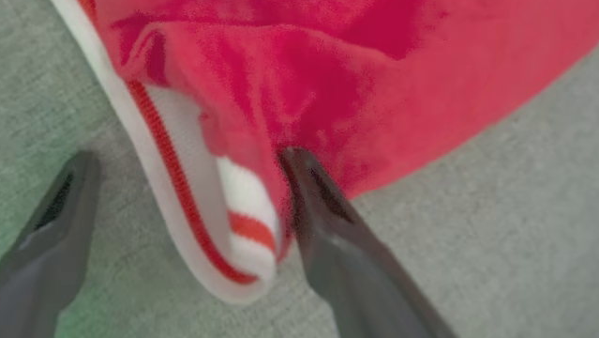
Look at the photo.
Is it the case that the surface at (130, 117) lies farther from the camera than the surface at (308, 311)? No.
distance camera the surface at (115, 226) 10.7 cm.
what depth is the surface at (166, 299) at 11.4 cm.
